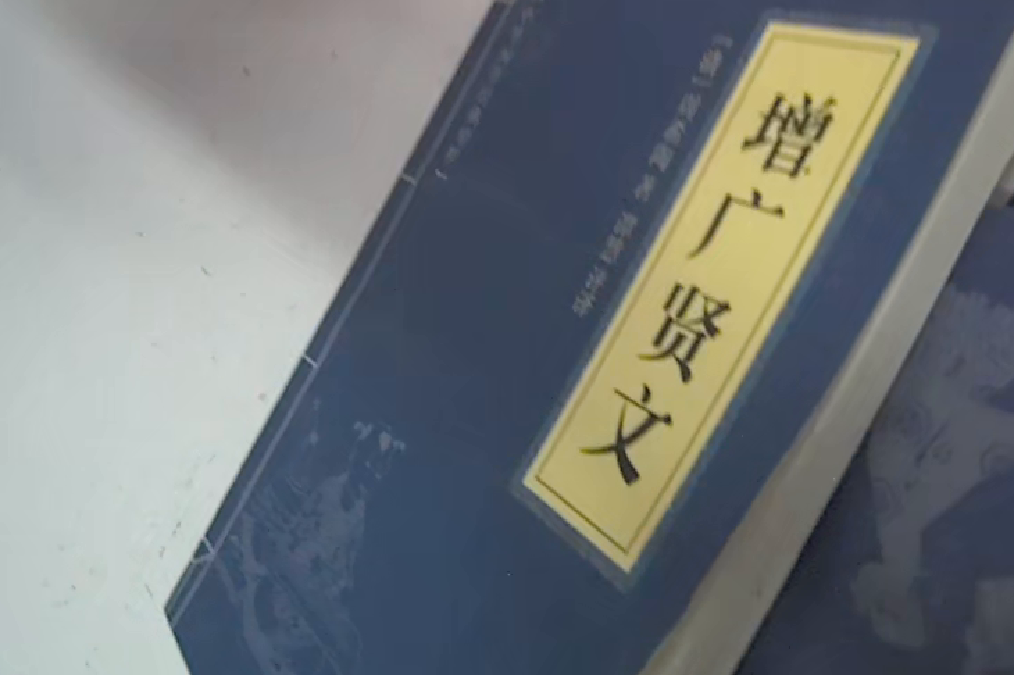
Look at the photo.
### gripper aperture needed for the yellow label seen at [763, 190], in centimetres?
Roughly 2.4 cm.

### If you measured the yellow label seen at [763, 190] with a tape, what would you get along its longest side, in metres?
Roughly 0.090 m at its longest.

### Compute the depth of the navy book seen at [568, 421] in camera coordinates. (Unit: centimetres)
The camera is 16.2 cm from the navy book seen at [568, 421].

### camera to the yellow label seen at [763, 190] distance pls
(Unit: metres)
The camera is 0.154 m from the yellow label seen at [763, 190].

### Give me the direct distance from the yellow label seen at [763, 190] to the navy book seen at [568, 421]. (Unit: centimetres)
Around 4.9 cm, point to point.

